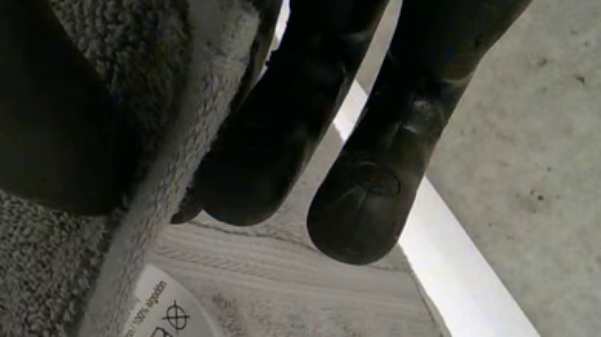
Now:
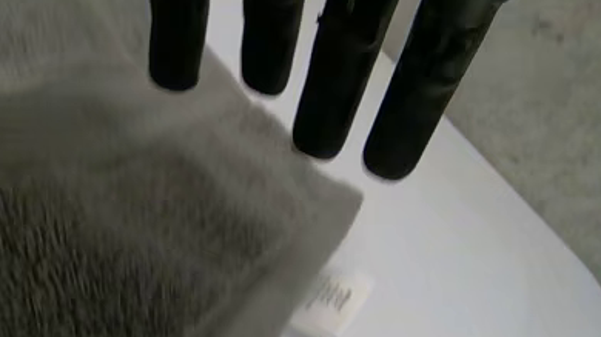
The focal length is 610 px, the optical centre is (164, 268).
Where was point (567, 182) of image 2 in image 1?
out of view
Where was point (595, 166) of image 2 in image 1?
out of view
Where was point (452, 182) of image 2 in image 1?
out of view
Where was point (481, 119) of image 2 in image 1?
out of view
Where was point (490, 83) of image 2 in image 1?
out of view
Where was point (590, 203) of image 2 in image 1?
out of view
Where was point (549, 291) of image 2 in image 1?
out of view
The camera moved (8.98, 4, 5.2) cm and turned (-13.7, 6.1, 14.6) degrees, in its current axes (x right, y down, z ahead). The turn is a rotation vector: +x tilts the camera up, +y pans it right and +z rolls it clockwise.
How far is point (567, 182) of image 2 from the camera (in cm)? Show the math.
Match in image 1: out of view, so can't triangulate
Depth ≈ 57.4 cm
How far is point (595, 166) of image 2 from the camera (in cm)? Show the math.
Match in image 1: out of view, so can't triangulate
Depth ≈ 55.9 cm
